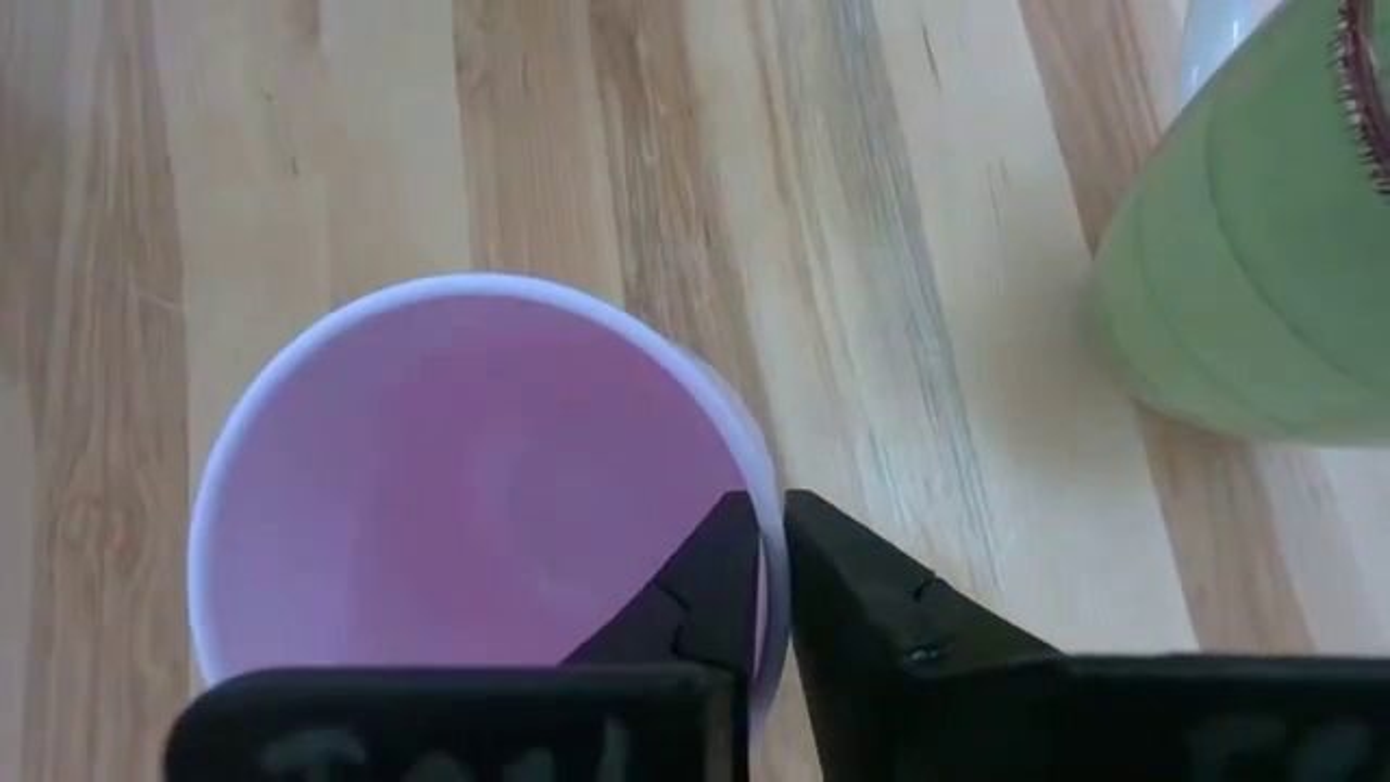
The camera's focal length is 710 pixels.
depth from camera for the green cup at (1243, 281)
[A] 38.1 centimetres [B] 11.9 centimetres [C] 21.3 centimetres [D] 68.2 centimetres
[B] 11.9 centimetres

